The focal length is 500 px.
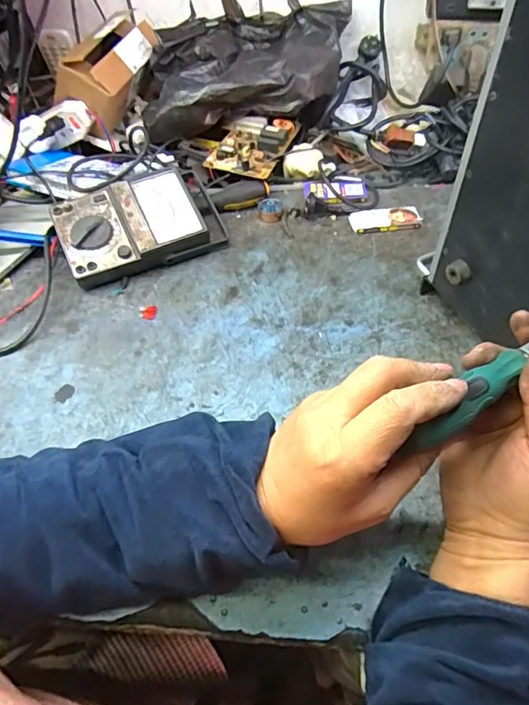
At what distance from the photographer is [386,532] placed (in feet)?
1.333

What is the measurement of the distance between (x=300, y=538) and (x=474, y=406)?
13.1 centimetres

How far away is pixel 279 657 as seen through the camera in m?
0.708

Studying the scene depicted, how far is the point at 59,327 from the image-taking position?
0.580 m

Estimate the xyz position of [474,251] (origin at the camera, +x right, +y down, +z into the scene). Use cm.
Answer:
(19.8, -9.7, 45.8)

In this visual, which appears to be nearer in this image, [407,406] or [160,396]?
[407,406]

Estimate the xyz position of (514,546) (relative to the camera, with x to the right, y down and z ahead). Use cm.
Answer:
(15.5, 11.8, 31.4)

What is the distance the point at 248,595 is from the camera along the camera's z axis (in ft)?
1.262

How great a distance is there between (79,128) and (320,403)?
0.650 meters

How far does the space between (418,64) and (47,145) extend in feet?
2.013

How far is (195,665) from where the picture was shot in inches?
23.27

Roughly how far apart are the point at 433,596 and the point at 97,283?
1.614 feet

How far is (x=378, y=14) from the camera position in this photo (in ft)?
2.475

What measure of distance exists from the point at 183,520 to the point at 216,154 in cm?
56.9

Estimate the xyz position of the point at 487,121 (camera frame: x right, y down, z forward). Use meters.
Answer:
(0.180, -0.188, 0.383)

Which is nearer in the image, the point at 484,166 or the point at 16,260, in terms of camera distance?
the point at 484,166

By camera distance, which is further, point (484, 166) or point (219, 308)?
point (219, 308)

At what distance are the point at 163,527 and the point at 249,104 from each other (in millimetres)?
649

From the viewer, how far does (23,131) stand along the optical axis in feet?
2.375

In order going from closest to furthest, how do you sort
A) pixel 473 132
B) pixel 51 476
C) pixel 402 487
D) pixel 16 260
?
pixel 402 487 → pixel 51 476 → pixel 473 132 → pixel 16 260

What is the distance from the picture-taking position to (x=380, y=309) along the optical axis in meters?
0.569

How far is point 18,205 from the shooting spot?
719 millimetres

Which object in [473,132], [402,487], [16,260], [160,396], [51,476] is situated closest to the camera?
[402,487]
